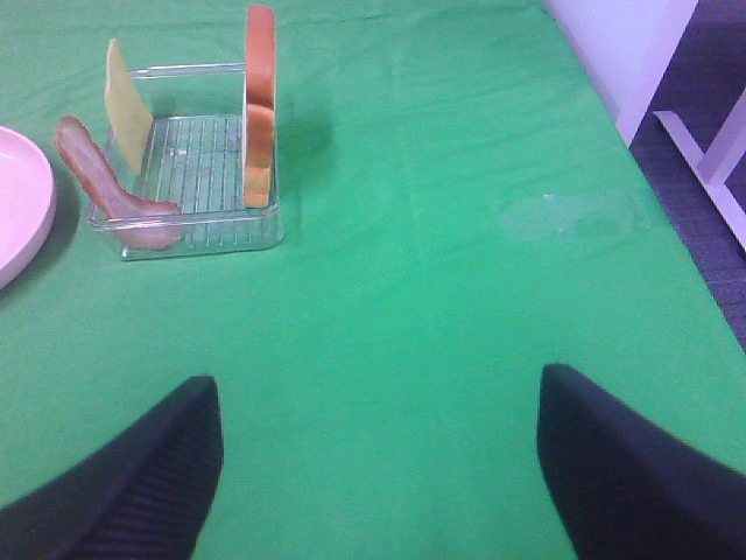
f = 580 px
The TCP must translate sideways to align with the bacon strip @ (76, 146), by 19.6 centimetres to the left.
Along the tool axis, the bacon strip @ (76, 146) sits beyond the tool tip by 30.5 centimetres.
